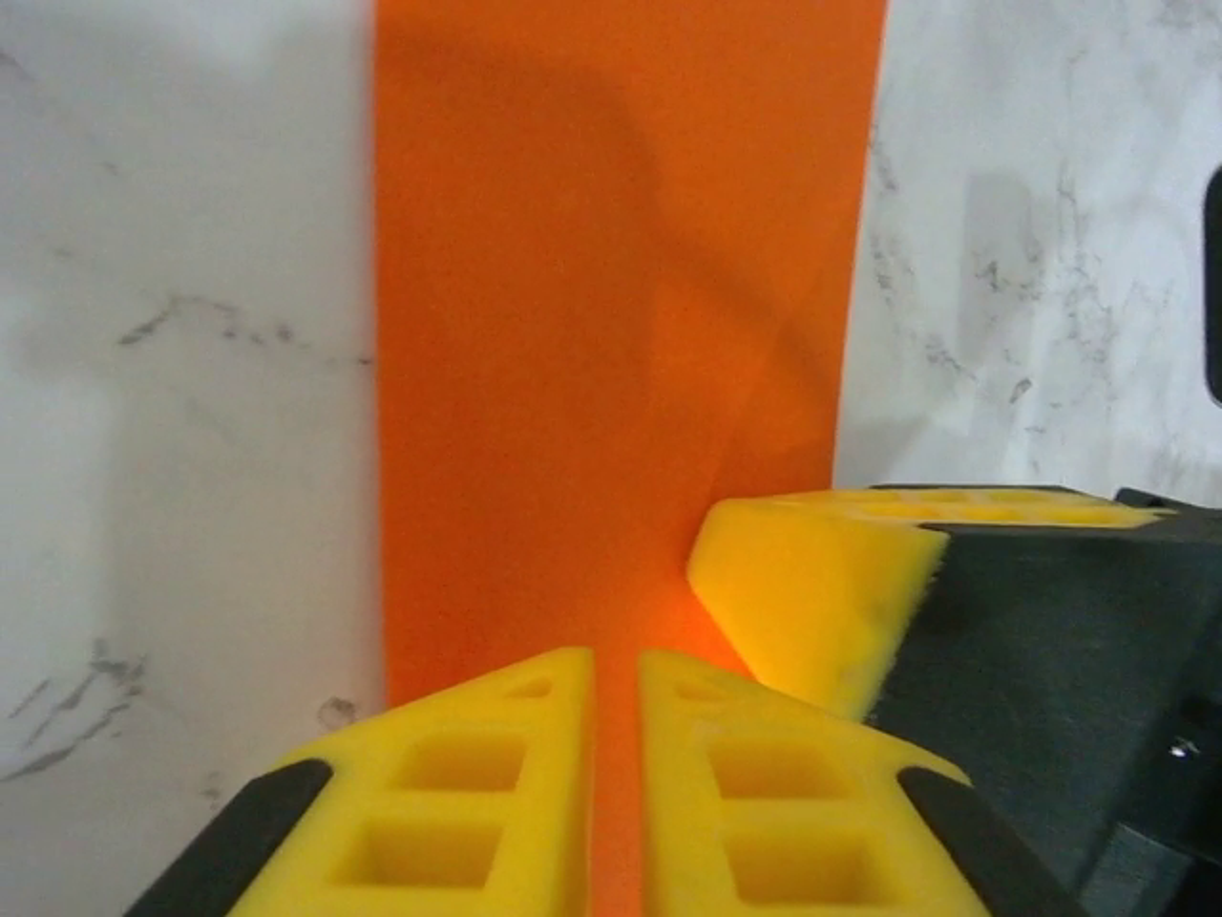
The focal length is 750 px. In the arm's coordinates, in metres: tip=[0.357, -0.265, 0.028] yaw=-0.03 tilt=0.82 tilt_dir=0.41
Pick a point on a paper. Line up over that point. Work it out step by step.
Paper: pixel (611, 306)
Where the gripper would land: (538, 647)
Error right in the picture ~ 0.013 m
Error up in the picture ~ 0.047 m
Picture right, in the arm's axes = (cos(yaw), sin(yaw)) = (cos(-0.03), sin(-0.03)) = (1.000, -0.030)
Picture up, in the arm's axes = (-sin(yaw), cos(yaw)) = (0.030, 1.000)
Move = error right * picture right + error up * picture up = 0.013 * (1.000, -0.030) + 0.047 * (0.030, 1.000) = (0.014, 0.047) m
Goal = tip + move = (0.357, -0.265) + (0.014, 0.047) = (0.371, -0.218) m
Distance to move = sqrt(0.014**2 + 0.047**2) = 0.049 m
Lined up before moving (within 0.02 m)? 0.049 >= 0.02, so no
